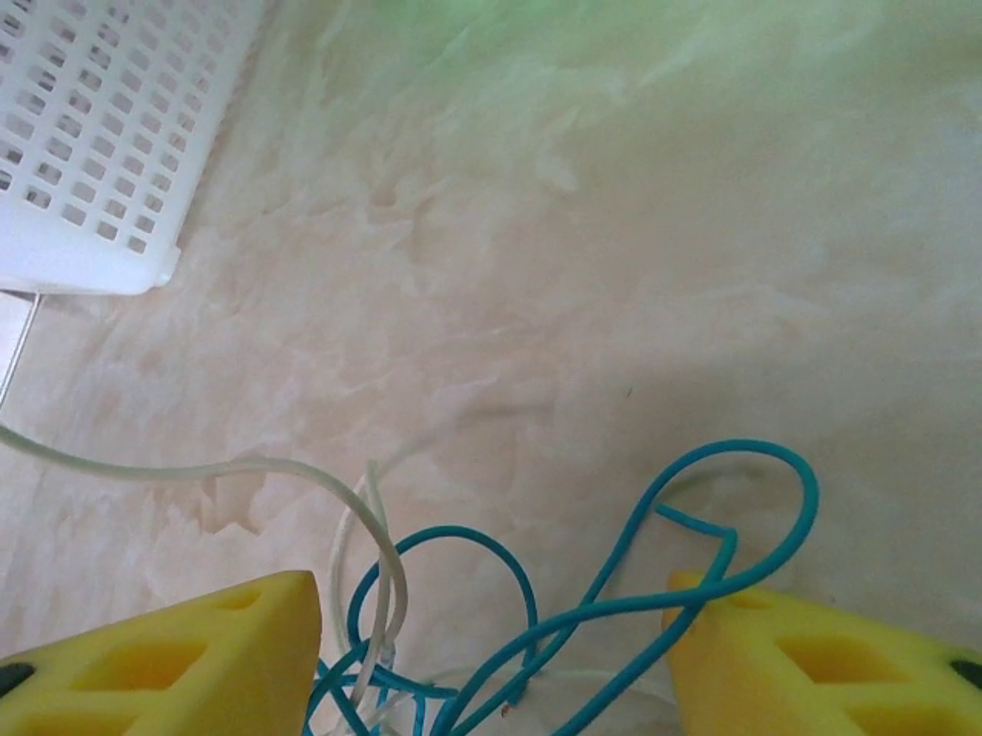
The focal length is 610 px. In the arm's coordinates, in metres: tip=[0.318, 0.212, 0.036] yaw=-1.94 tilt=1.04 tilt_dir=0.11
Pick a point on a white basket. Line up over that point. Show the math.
White basket: pixel (117, 88)
Going straight down, the gripper lands at: (582, 608)
Gap right in the image: about -0.171 m
Gap up in the image: about 0.205 m
Image right, in the arm's axes = (cos(yaw), sin(yaw)) = (cos(-1.94), sin(-1.94)) = (-0.361, -0.933)
Image up, in the arm's axes = (-sin(yaw), cos(yaw)) = (0.933, -0.361)
Move = gap right * image right + gap up * image up = -0.171 * (-0.361, -0.933) + 0.205 * (0.933, -0.361) = (0.253, 0.086) m
New position = tip + move = (0.318, 0.212) + (0.253, 0.086) = (0.571, 0.298) m
Length of the move = sqrt(0.253^2 + 0.086^2) = 0.267 m
Already lined up (within 0.02 m)? 0.267 >= 0.02, so no
